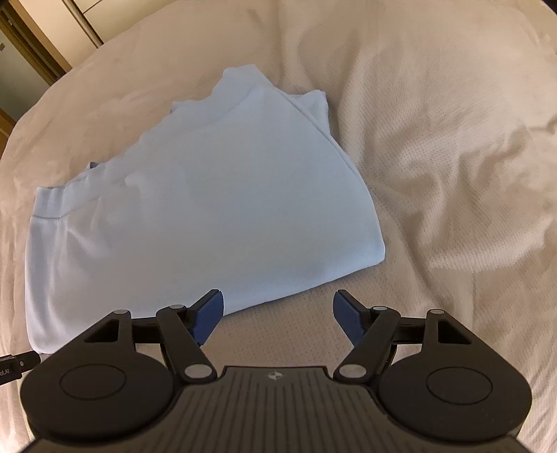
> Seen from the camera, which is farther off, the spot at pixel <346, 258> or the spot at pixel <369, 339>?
the spot at pixel <346, 258>
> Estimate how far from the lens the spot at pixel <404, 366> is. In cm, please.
around 5.6 cm
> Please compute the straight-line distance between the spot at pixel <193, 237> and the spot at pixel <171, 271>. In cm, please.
around 3.7 cm
